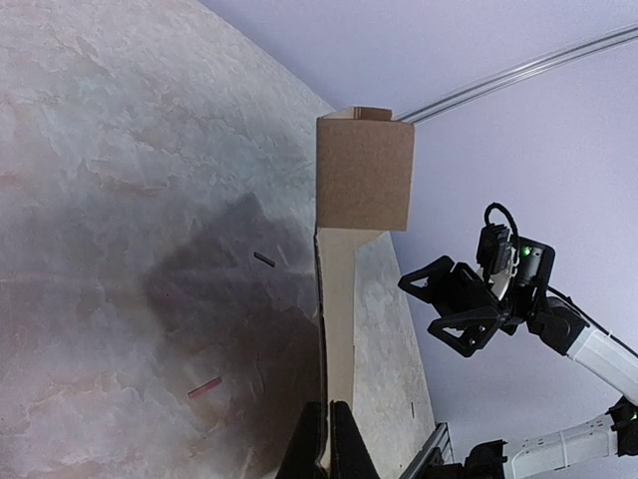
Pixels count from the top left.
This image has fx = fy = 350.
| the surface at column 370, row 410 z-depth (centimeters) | 43.9 |
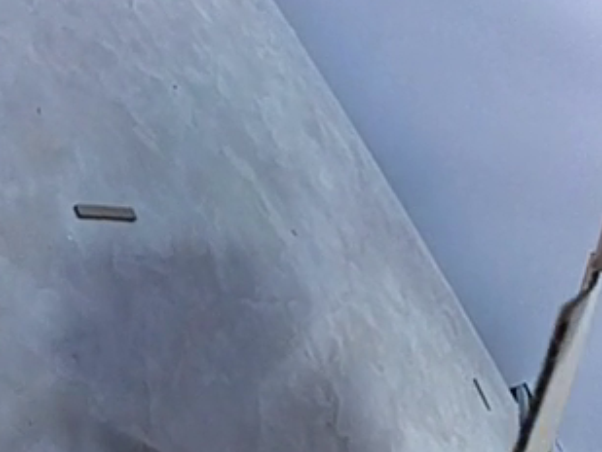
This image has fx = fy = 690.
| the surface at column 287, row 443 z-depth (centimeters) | 24.9 |
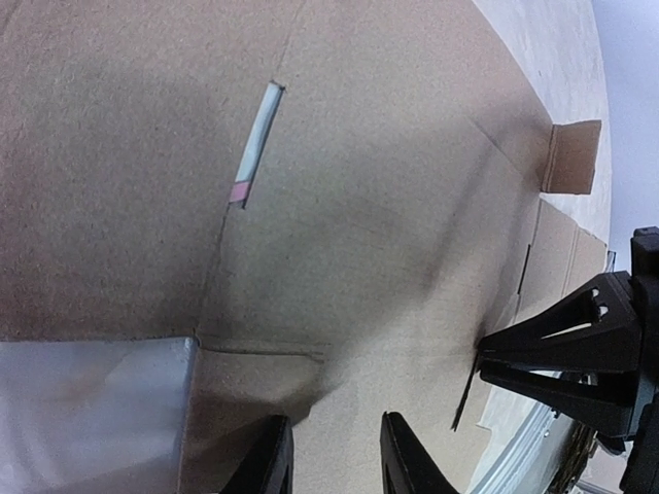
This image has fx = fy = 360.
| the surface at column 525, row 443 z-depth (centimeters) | 30.5 |
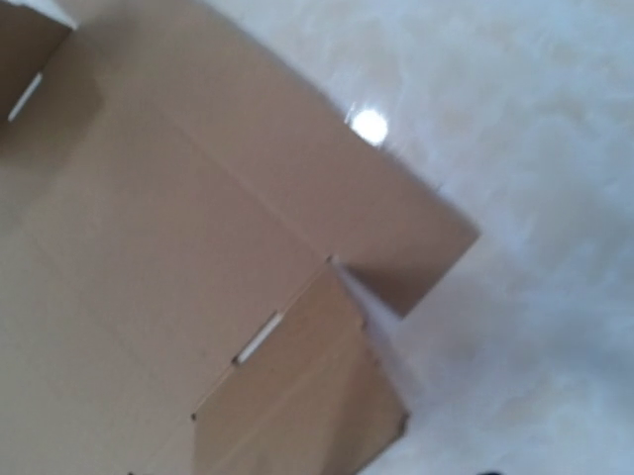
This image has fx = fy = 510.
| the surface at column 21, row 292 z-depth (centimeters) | 23.8 |
